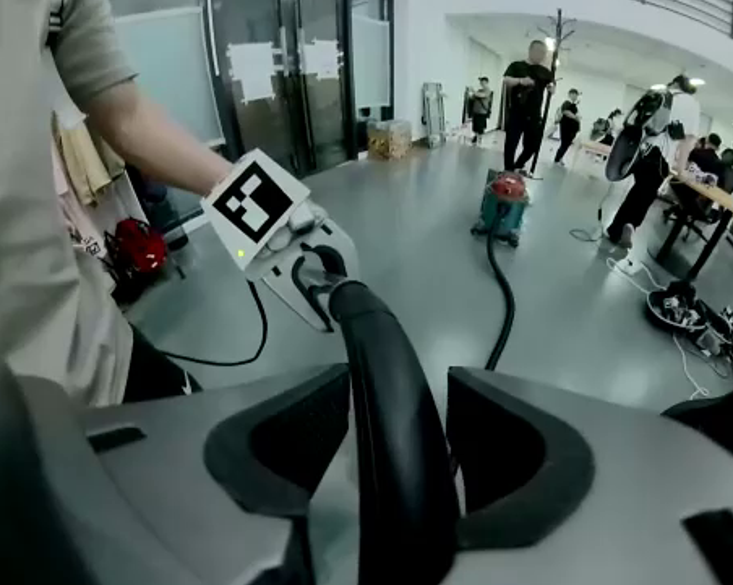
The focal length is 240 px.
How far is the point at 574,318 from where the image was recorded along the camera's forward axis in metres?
1.10

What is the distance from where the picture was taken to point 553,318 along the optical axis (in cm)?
112.6

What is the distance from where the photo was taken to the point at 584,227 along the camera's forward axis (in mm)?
1701

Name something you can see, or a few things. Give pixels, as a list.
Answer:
- black handle bend (386,378)

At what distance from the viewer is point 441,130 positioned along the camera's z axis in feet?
12.48

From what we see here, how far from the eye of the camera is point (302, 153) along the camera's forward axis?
8.624 ft

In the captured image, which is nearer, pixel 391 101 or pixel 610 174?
pixel 610 174

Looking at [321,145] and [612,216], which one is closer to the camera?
[612,216]

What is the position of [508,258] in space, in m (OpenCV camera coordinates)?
(0.968, -0.210, 1.500)

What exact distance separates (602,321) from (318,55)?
141.84 inches

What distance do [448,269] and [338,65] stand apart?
2.90m

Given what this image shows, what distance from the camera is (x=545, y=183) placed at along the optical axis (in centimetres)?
246.2

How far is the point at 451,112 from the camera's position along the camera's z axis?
407.3 cm

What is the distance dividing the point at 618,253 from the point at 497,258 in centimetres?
117.8

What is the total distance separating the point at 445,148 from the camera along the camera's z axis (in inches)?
146.89

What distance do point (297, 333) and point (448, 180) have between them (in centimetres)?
238.9

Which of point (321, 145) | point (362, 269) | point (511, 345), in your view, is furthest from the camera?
point (321, 145)

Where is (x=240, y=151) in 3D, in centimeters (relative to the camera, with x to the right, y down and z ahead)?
(-130.0, -135.7, 208.8)
